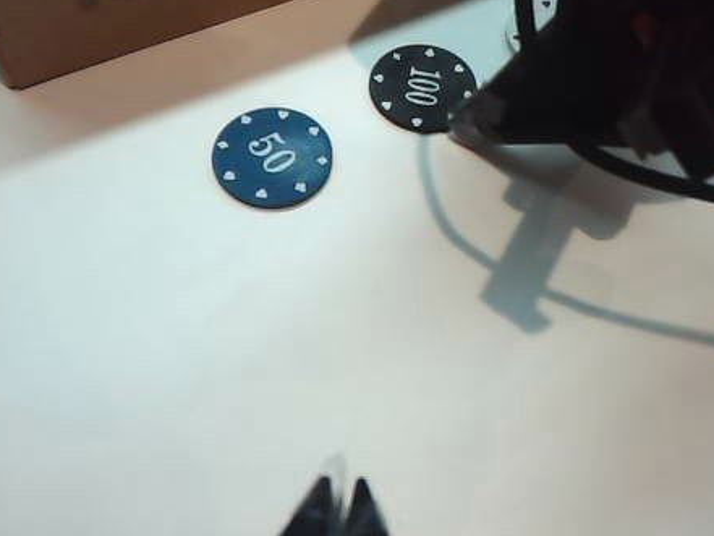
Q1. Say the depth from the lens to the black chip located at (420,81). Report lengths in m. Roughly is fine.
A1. 0.26m

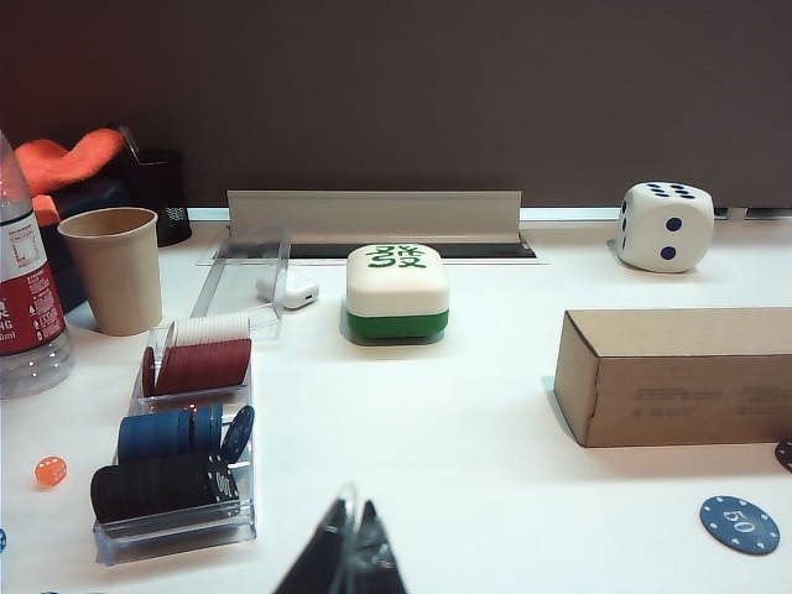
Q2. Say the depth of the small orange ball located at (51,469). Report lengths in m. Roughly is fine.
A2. 0.33m

